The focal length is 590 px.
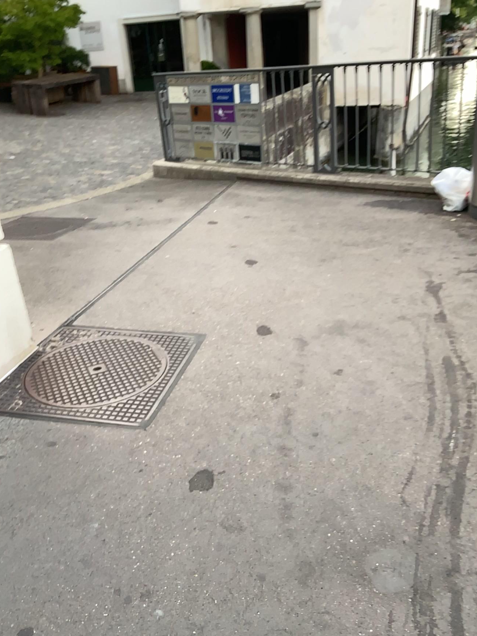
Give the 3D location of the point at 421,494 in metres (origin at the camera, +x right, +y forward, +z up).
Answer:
(0.59, 1.90, -0.57)

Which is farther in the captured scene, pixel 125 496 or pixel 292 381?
pixel 292 381

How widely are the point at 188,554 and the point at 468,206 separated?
385 centimetres

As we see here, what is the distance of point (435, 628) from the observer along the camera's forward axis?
58.0 inches

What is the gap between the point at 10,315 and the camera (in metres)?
2.79

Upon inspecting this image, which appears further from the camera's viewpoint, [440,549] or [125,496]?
[125,496]

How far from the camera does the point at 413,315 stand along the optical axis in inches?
122

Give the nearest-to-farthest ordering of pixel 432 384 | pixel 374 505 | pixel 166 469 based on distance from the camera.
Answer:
pixel 374 505 < pixel 166 469 < pixel 432 384

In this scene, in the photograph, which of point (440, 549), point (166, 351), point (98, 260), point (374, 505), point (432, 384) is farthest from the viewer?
point (98, 260)

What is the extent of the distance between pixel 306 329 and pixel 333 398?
0.65 meters

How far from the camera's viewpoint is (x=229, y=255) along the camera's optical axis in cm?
416

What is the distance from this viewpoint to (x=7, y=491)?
2.05 m

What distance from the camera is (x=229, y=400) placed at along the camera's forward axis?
8.14 ft

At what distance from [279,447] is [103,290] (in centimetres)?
195

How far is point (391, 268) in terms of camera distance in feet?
12.2

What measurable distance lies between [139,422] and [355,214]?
10.2 feet

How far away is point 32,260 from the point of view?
169 inches

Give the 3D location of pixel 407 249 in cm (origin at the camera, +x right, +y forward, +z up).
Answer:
(115, 401, 46)

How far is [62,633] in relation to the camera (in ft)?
5.02

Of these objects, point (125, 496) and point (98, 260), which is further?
point (98, 260)

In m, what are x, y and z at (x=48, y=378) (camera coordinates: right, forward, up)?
(-0.89, 2.75, -0.28)

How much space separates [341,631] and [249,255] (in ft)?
9.56

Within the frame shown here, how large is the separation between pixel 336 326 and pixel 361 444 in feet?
3.22
